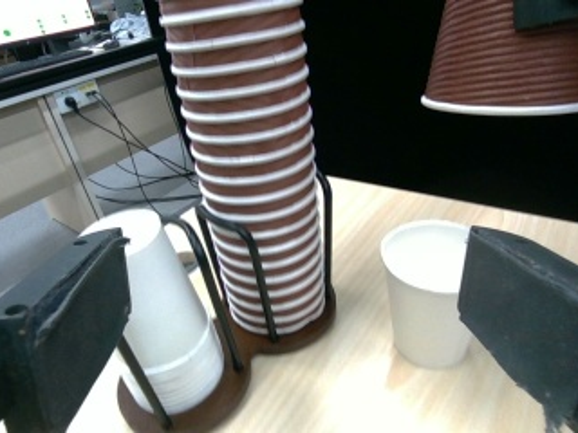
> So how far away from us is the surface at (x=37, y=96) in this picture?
130.5 cm or so.
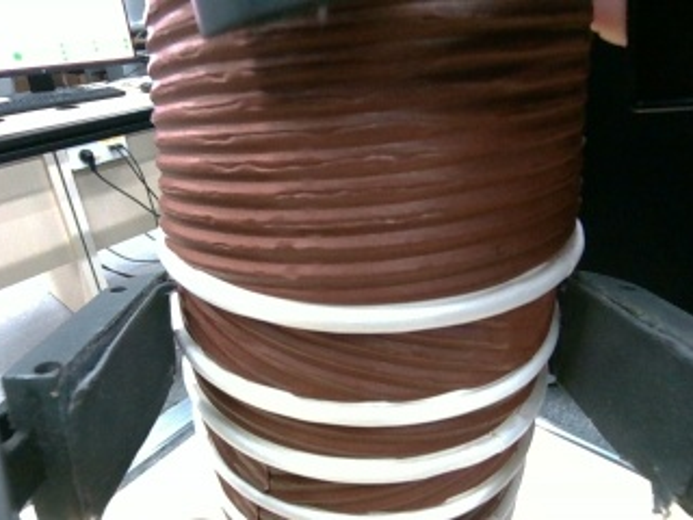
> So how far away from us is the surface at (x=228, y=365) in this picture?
7.1 cm or so.
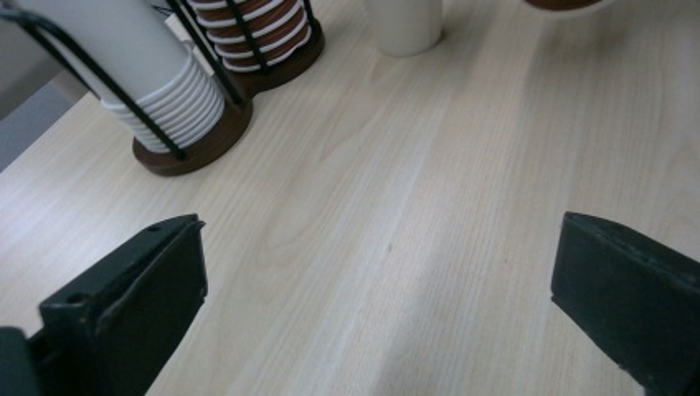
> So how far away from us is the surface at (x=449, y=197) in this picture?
20.6 cm or so.
